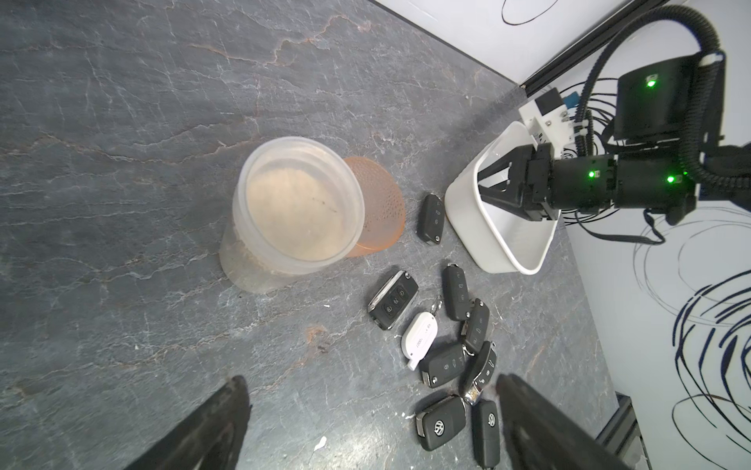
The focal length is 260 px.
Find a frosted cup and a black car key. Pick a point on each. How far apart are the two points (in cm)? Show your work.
Frosted cup: at (298, 206), depth ≈ 12.8 cm
Black car key: at (442, 420), depth ≈ 27.1 cm
Gap across the image ≈ 21.9 cm
Depth gap = 27.1 - 12.8 = 14.3 cm
Total distance = sqrt(gap across the image^2 + depth gap^2) = sqrt(21.9^2 + 14.3^2) = 26.2 cm
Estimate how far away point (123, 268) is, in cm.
17.9
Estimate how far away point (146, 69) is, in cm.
21.6
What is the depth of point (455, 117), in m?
0.460
